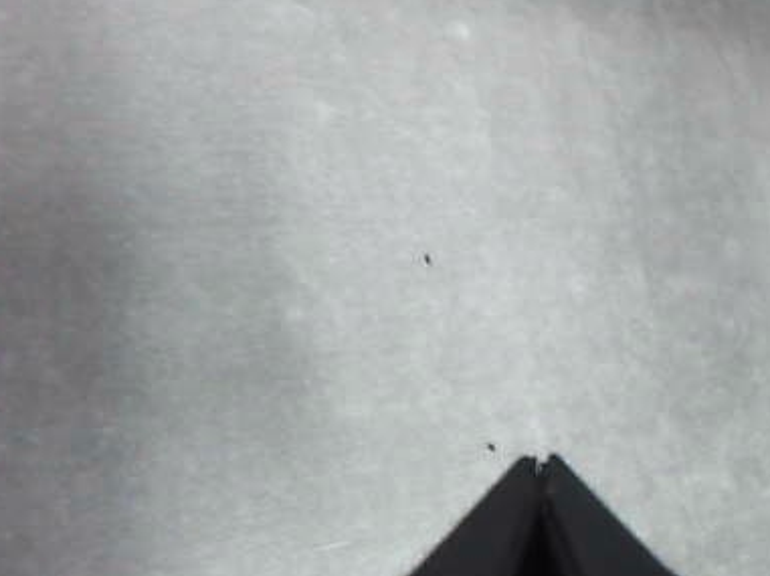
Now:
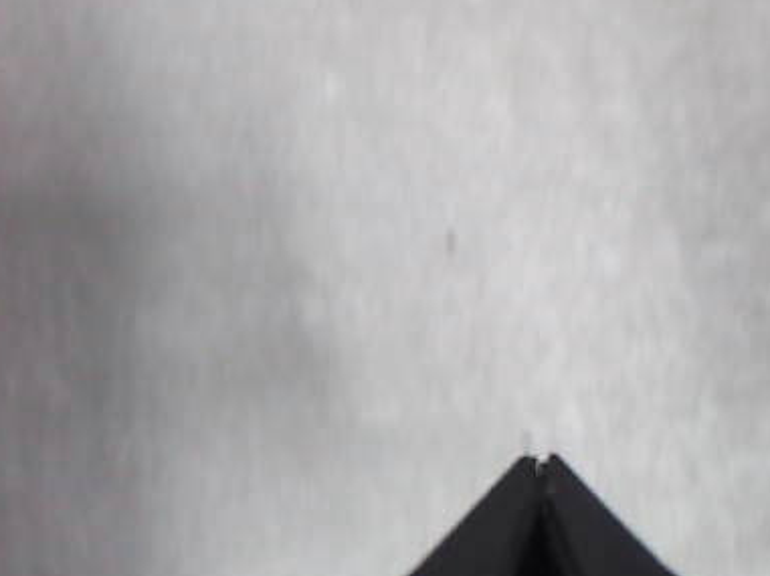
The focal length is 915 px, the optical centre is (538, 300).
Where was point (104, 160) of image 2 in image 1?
[107, 167]
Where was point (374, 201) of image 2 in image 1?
[358, 218]
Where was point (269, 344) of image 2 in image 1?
[252, 344]
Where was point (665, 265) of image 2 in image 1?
[630, 293]
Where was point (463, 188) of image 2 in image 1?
[442, 211]
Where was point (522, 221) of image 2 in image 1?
[496, 244]
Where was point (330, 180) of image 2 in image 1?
[317, 197]
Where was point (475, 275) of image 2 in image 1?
[449, 292]
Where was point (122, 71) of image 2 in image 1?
[129, 88]
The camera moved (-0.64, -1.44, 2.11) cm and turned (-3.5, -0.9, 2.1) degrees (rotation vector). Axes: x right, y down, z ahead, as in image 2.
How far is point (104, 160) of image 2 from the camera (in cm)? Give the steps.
Match in image 1: (107, 167)
Lens distortion: small
Corrected for the turn = (107, 167) rotated by (3.5, 0.9, -2.1) degrees = (115, 126)
Shift in y = 126 - 160 = -34 px
Pixels from centre = 126 - 300 = -174 px
Depth = (focal length * move down - pixels from centre * move ahead) / shift = (915 * (-1.44) - (-174) * 2.11) / (-34) = (-1317.6 - (-367.14)) / (-34) = -950.46 / (-34) = 28.0 cm
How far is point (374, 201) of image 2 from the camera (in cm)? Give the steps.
Match in image 1: (358, 218)
Lens distortion: small
Corrected for the turn = (358, 218) rotated by (3.5, 0.9, -2.1) degrees = (368, 168)
Shift in y = 168 - 201 = -33 px
Pixels from centre = 168 - 300 = -132 px
Depth = (focal length * move down - pixels from centre * move ahead) / shift = (915 * (-1.44) - (-132) * 2.11) / (-33) = (-1317.6 - (-278.52)) / (-33) = -1039.08 / (-33) = 31.5 cm
